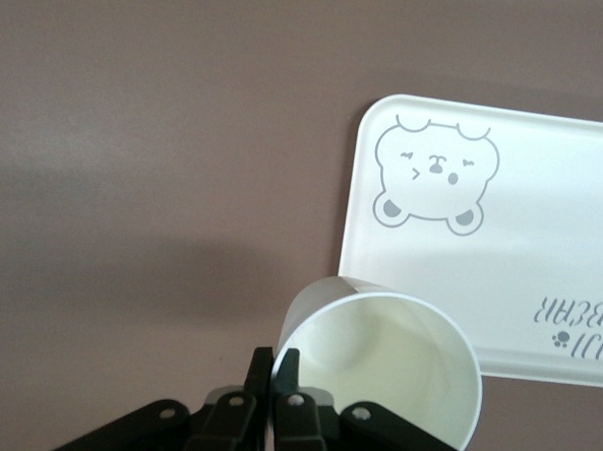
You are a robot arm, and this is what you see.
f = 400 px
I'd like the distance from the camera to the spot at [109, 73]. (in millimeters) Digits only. 306
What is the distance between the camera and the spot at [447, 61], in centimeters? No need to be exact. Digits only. 31
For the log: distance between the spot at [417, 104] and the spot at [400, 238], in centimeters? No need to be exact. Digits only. 11
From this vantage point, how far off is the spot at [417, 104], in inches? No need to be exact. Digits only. 12
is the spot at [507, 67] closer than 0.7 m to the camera yes
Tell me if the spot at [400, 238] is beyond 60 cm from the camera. no
